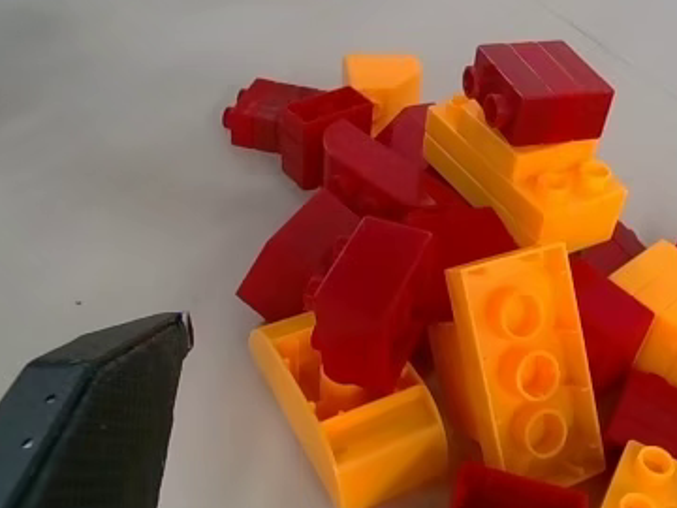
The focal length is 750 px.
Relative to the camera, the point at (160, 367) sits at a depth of 3.7 in.
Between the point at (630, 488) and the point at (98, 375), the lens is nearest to the point at (98, 375).
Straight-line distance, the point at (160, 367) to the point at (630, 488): 4.6 in.
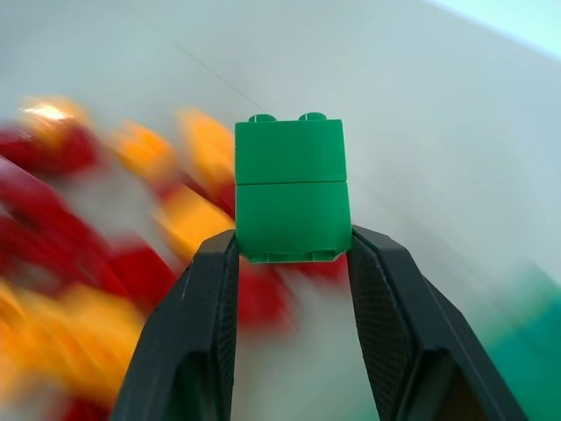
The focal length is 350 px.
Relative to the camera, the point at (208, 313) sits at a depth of 2.4 in.
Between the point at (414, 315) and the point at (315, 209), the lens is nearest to the point at (414, 315).
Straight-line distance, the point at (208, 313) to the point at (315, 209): 1.7 in.
